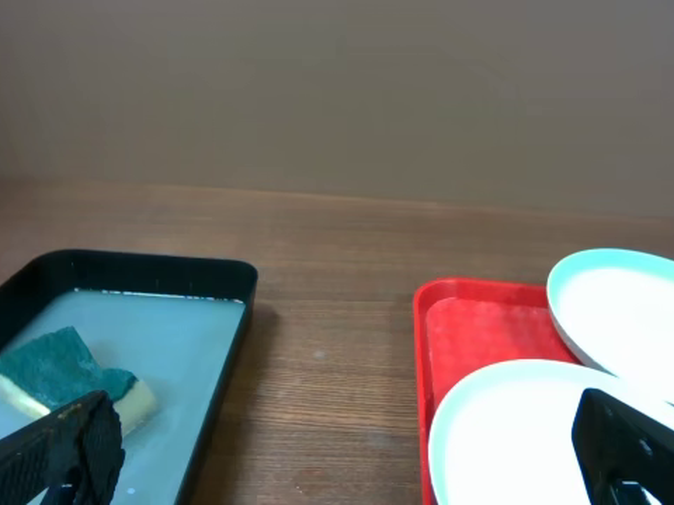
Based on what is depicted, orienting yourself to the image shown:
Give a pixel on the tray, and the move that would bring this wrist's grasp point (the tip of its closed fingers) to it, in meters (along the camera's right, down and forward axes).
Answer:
[434, 337], offset (0.079, 0.035, 0.275)

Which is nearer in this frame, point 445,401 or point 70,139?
point 445,401

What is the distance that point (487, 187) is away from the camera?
598 mm

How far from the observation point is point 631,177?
57.9 cm

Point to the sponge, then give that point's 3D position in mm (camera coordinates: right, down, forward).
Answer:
(68, 371), at (-168, 74, 287)

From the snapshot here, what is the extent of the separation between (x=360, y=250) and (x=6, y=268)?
1.125ft

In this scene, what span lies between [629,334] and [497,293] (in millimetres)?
111

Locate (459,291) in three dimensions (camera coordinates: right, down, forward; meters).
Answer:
(0.113, 0.035, 0.415)

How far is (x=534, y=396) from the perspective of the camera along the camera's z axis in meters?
0.312

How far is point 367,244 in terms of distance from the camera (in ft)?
1.649

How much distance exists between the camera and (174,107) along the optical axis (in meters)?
0.573

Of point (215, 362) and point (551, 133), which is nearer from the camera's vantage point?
point (215, 362)

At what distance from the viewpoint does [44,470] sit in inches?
2.91

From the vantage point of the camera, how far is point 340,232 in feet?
1.726

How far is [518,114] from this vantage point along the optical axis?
54.4cm

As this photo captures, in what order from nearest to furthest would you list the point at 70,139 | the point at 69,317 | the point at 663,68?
the point at 69,317, the point at 663,68, the point at 70,139

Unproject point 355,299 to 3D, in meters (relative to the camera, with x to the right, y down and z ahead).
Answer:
(0.017, 0.043, 0.413)

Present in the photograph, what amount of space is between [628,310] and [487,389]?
0.619 ft

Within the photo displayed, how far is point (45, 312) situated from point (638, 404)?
0.447 m
